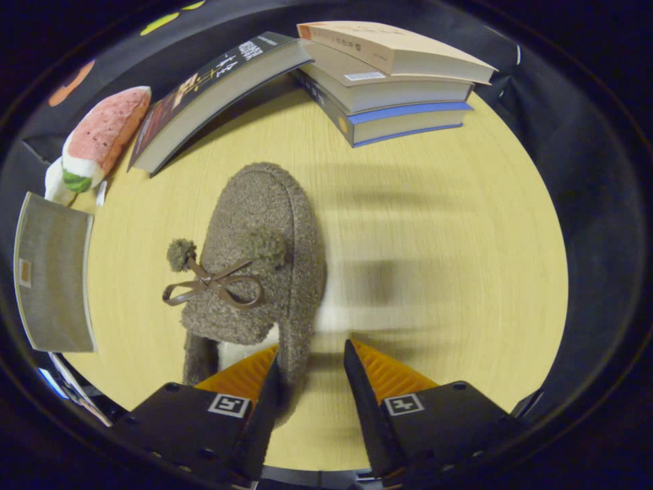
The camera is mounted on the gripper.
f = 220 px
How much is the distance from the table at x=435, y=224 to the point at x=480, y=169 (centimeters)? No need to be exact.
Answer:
About 11 centimeters
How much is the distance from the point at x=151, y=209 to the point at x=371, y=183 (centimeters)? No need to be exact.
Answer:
About 25 centimeters
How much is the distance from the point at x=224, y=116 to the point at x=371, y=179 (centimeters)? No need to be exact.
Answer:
About 24 centimeters
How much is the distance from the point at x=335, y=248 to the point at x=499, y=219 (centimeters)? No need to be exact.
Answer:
About 17 centimeters
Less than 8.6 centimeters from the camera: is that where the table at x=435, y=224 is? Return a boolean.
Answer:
False
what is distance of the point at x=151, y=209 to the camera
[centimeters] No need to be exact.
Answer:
About 20 centimeters
